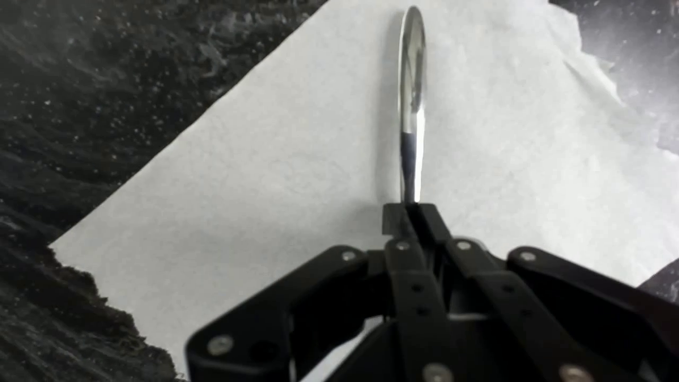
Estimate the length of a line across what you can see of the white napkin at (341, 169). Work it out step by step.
Physical size ≈ 25.7 cm
Endpoints: (85, 218), (631, 114)
Size in the image = √((631 − 85)² + (218 − 114)²) = 556 px
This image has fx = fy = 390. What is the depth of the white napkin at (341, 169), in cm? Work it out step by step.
Distance = focal length × physical size ÷ size in the image = 390 × 25.7 ÷ 556 = 18.0 cm
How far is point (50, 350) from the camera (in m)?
0.191
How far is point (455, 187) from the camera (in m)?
0.182
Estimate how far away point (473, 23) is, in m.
0.172
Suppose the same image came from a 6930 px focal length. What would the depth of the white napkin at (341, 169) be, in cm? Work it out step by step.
Distance = focal length × physical size ÷ size in the image = 6930 × 25.7 ÷ 556 = 320.3 cm
